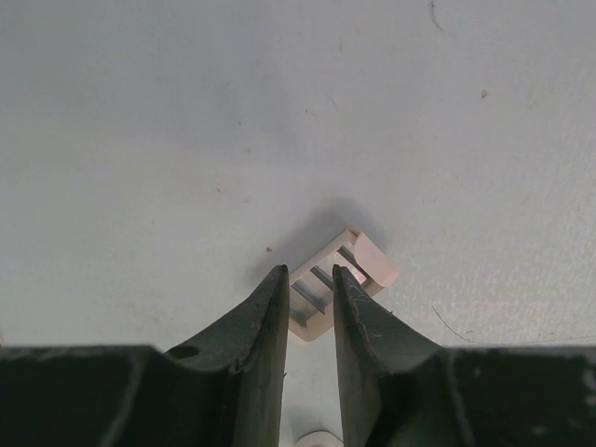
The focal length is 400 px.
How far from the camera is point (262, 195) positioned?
0.179 meters

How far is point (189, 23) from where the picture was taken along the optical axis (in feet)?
0.484

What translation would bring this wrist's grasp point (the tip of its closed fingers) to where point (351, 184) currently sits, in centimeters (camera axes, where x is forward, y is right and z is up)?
(2.8, 1.9, 3.5)

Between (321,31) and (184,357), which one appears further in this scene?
(321,31)

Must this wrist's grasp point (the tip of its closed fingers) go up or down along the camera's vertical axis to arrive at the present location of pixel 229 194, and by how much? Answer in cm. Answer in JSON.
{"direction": "up", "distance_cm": 3.1}

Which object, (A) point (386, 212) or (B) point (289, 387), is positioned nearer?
(A) point (386, 212)

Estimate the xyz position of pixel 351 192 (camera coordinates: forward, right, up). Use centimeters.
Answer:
(17.8, 2.4, 1.4)

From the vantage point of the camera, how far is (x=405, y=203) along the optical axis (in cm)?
18.1

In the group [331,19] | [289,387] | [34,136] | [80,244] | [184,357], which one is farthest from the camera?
[289,387]

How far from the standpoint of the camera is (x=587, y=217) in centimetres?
18.4

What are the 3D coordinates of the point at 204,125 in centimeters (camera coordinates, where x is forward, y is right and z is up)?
(16.5, -3.8, 4.0)

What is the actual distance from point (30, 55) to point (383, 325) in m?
0.160

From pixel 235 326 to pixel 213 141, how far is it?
10.0 cm

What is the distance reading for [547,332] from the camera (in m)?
0.218

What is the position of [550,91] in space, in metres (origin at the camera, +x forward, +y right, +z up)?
(0.158, 0.103, 0.054)

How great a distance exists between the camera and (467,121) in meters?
0.164

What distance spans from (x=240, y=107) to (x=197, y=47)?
2.6 centimetres

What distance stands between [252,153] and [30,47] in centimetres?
9.0

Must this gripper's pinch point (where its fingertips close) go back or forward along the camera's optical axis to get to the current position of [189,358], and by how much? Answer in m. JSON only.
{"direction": "back", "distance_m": 0.081}

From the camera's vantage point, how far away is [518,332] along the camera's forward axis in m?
0.218

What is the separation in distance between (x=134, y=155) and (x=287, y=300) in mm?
94

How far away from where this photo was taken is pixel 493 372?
0.031 metres

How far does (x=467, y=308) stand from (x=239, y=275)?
0.396ft

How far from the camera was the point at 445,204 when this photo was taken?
18.1cm

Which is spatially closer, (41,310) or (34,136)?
(34,136)

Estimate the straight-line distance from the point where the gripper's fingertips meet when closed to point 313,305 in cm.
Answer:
5.7

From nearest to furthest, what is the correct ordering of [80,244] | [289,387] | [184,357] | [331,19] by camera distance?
1. [184,357]
2. [331,19]
3. [80,244]
4. [289,387]
